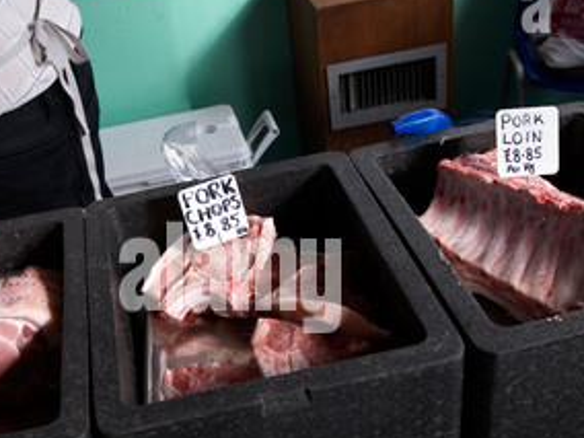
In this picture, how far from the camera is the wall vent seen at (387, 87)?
approx. 2.67 metres
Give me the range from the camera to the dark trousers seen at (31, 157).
approx. 2.02 metres
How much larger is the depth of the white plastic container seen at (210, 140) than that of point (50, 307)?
approx. 0.96 metres
